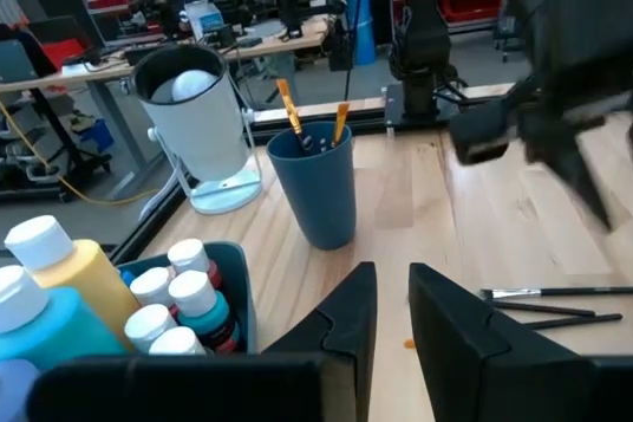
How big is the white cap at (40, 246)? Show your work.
Physical size: about 3.2 cm
Edge pixels: (23, 223), (53, 263)
Apparent size = sqrt((53 - 23)^2 + (263 - 223)^2) = 50 px
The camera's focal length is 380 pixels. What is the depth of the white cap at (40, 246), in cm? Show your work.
Depth = focal length * physical size / apparent size = 380 * 3.2 / 50 = 24.3 cm
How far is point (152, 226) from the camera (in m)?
0.511
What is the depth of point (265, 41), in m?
1.891
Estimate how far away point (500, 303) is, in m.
0.334
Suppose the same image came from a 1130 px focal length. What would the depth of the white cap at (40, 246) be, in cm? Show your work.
Depth = focal length * physical size / apparent size = 1130 * 3.2 / 50 = 72.3 cm
